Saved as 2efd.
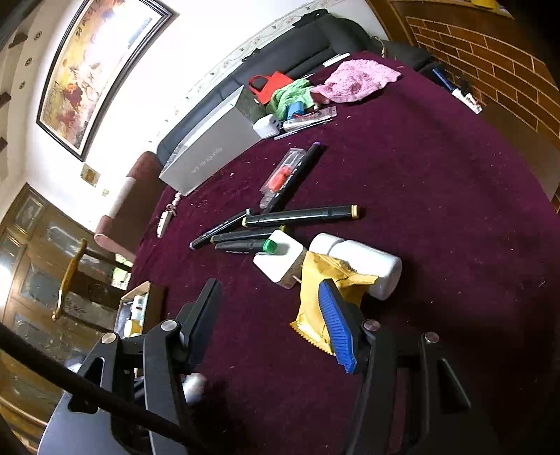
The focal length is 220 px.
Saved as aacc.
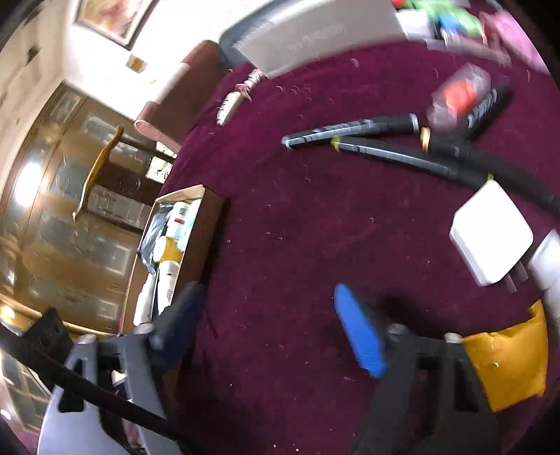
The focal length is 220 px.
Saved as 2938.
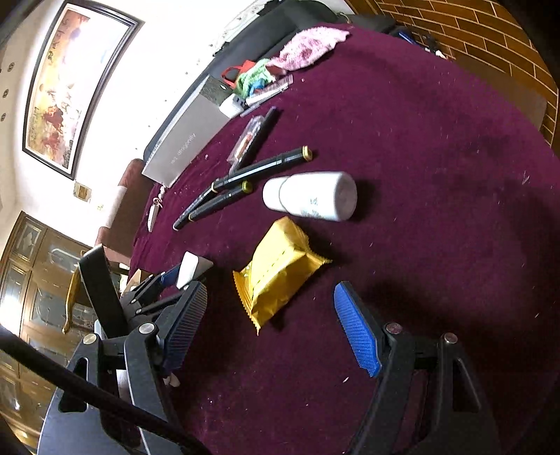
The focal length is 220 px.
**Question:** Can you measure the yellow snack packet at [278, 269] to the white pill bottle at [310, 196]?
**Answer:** about 56 mm

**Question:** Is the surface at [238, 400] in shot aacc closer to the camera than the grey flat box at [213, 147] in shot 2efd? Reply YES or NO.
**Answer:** YES

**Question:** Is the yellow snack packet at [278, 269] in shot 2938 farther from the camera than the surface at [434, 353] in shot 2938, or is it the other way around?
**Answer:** the yellow snack packet at [278, 269] in shot 2938

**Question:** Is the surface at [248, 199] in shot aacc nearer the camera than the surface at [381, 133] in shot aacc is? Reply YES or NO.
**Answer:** NO

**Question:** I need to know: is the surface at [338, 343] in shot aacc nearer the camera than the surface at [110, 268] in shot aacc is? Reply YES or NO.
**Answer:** YES

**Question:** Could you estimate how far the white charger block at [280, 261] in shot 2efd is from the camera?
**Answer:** about 214 mm

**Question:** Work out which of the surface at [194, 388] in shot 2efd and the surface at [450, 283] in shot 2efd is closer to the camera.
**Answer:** the surface at [450, 283] in shot 2efd

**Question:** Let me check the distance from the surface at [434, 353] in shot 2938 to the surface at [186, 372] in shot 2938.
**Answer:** about 275 mm

